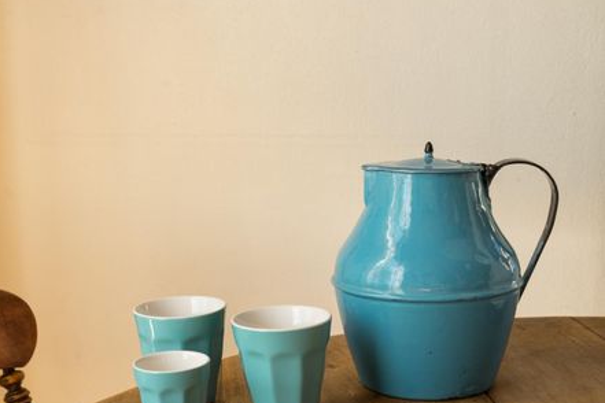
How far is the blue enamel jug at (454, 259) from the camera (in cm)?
88.0
